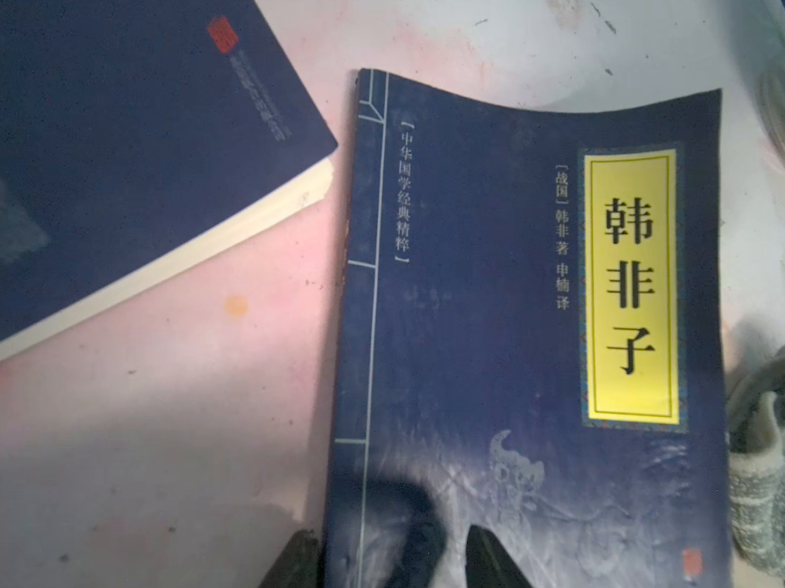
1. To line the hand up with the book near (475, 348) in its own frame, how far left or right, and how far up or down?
2.6 centimetres to the right / 3.1 centimetres up
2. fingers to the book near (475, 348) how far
~5.5 centimetres
